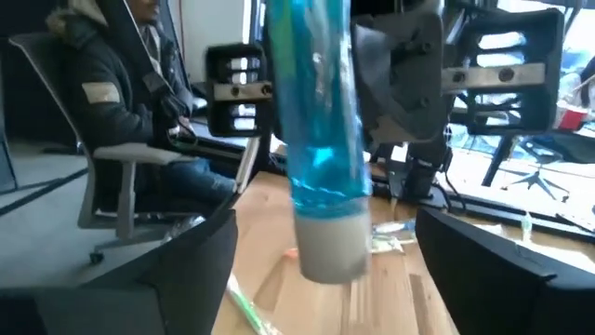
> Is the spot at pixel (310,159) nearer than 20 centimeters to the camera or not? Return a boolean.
true
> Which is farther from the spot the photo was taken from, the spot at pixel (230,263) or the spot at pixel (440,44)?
spot at pixel (440,44)
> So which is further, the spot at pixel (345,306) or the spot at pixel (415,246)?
spot at pixel (415,246)
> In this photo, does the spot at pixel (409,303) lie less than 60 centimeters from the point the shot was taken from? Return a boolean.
true
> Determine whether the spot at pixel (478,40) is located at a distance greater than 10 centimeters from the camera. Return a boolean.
true
